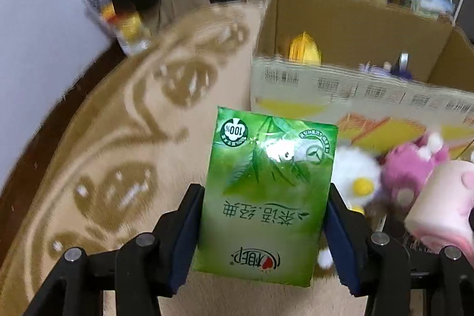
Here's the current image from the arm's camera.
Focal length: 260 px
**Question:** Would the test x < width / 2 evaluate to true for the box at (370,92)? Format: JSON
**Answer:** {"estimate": "no"}

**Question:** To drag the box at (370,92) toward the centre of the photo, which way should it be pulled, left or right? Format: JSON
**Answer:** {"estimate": "left"}

